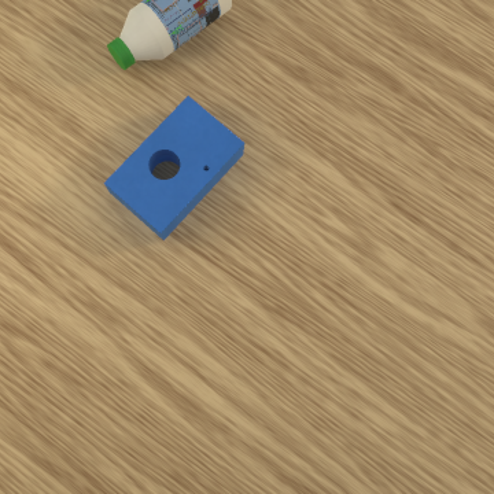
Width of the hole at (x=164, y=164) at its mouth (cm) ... 3.1
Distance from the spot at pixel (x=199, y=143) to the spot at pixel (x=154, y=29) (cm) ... 12.0
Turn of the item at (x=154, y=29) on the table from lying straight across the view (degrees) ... 40
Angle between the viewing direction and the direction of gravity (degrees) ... 11
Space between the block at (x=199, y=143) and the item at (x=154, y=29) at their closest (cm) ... 5.3
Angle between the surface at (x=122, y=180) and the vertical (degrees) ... 90
